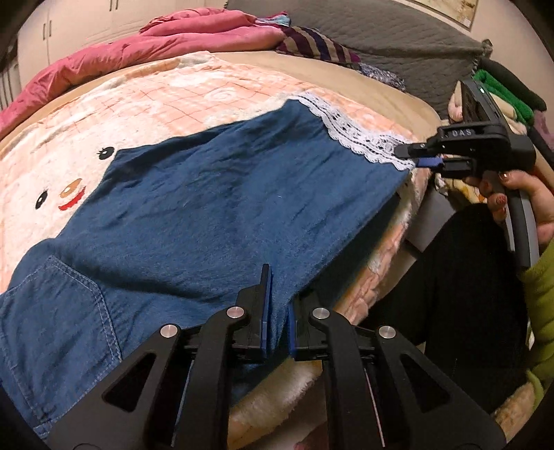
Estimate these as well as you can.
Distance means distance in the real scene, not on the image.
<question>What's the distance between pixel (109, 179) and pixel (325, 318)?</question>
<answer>19.5 cm</answer>
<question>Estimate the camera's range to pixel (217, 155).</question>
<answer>17.8 cm</answer>
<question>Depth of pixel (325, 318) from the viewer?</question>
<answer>7.4 cm</answer>
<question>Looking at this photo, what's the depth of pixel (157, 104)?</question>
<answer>28.7 cm</answer>
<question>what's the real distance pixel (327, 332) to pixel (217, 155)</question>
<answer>16.4 cm</answer>
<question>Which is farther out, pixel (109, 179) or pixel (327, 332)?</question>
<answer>pixel (109, 179)</answer>
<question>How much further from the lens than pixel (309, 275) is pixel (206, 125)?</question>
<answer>14.5 cm</answer>
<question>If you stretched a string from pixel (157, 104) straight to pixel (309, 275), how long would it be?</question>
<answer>36.8 cm</answer>
